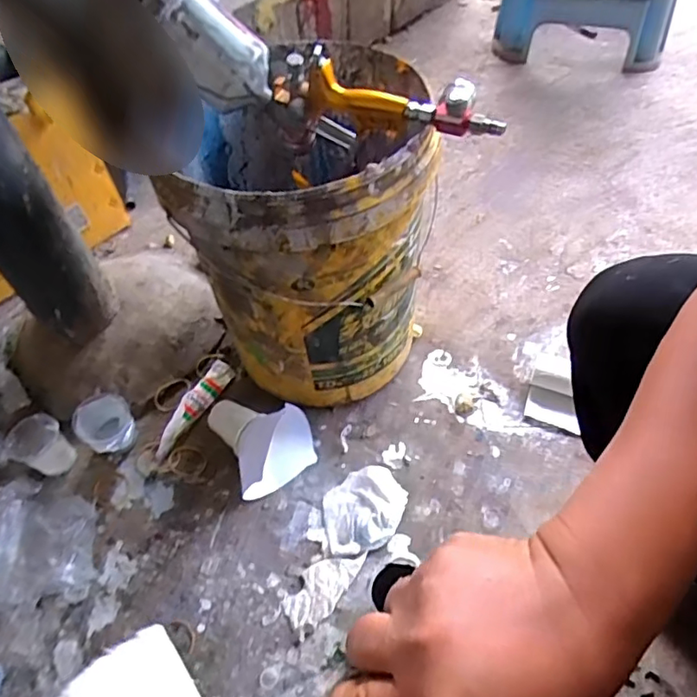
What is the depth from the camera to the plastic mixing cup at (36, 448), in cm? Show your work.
Edges: (4, 453), (77, 453)
True size across the view ~ 9.9 cm
Size in pixels = 77 - 4 = 73 px
Focal length ~ 560 px
Distance = focal length * true size / size in pixels = 560 * 9.9 / 73 = 75.9 cm
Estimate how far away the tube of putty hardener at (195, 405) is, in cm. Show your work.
Edges: (232, 368), (155, 457)
True size across the view ~ 17.1 cm
Size in pixels = sqrt((232 - 155)**2 + (457 - 368)**2) = 118 px
Distance = focal length * true size / size in pixels = 560 * 17.1 / 118 = 81.2 cm
